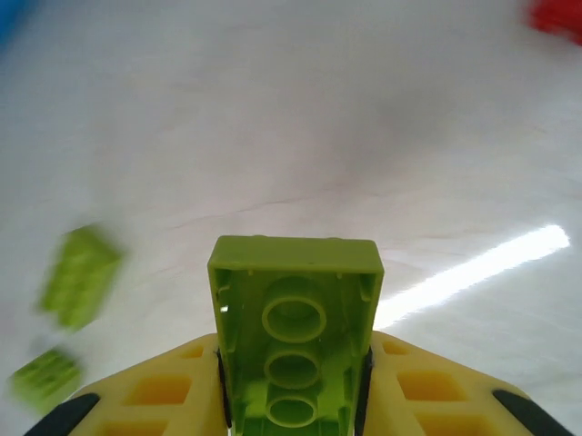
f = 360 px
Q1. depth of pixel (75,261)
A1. 8.2 inches

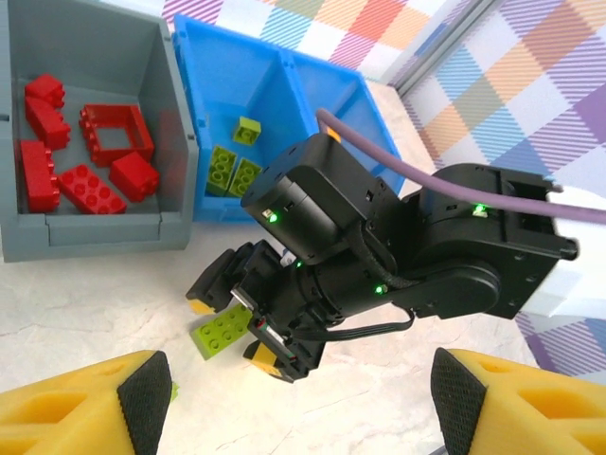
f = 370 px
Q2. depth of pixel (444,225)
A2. 7.8 inches

